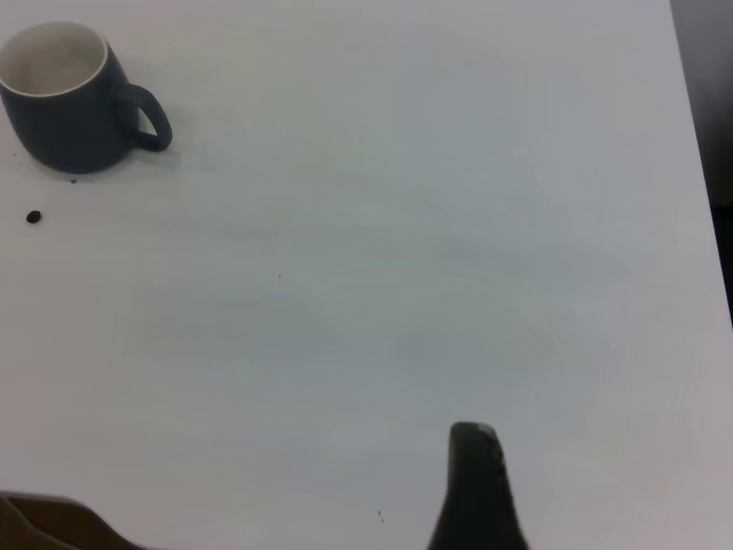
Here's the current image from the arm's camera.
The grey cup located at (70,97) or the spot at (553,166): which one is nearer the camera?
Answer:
That's the grey cup located at (70,97).
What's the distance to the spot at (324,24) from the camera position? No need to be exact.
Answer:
About 0.65 meters from the camera.
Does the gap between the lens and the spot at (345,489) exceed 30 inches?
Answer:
nope
